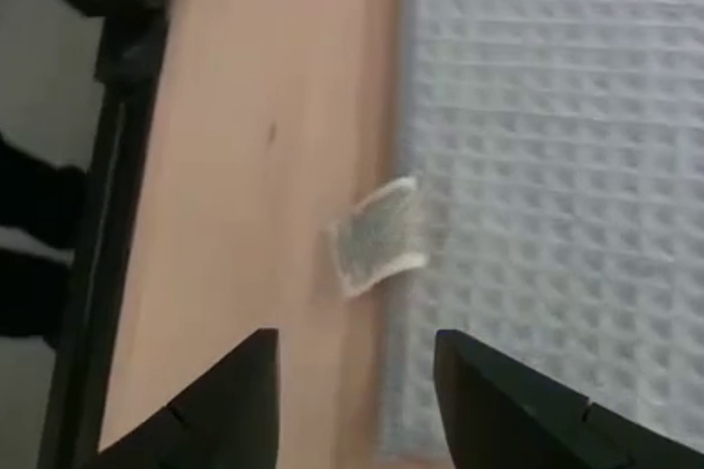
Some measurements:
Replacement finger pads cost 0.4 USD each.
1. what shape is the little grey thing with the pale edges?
It's roughly square, with slightly curved edges.
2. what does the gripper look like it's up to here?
It seems to be reaching with open jaws to pick up the small packet in front of it.
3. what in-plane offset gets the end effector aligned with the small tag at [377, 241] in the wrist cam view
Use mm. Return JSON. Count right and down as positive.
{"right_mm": 5, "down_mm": -3}
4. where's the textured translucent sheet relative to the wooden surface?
The textured sheet is lying on top of the wooden surface.
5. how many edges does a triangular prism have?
9 edges
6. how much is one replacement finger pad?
0.4 USD
